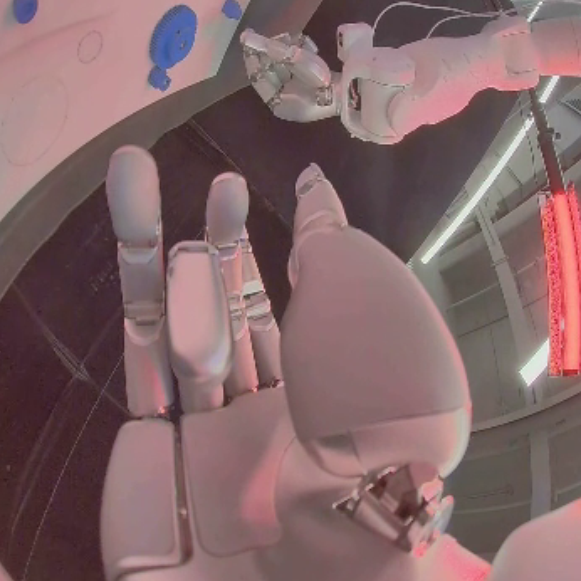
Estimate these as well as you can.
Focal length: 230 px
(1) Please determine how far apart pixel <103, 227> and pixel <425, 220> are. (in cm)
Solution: It comes to 151.6 cm.
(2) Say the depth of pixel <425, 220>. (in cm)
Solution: Close to 112.9 cm.
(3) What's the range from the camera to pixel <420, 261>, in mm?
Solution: Pixel <420, 261> sits about 2263 mm away.
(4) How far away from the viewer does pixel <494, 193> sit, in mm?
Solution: Close to 2097 mm.
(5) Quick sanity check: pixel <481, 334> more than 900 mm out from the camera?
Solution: yes
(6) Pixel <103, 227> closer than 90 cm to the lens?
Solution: yes
